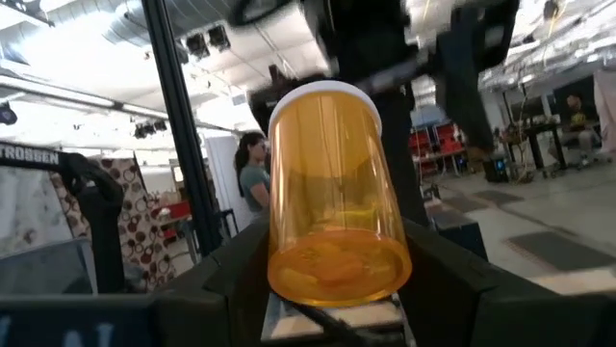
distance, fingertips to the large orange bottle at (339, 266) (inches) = 0.9
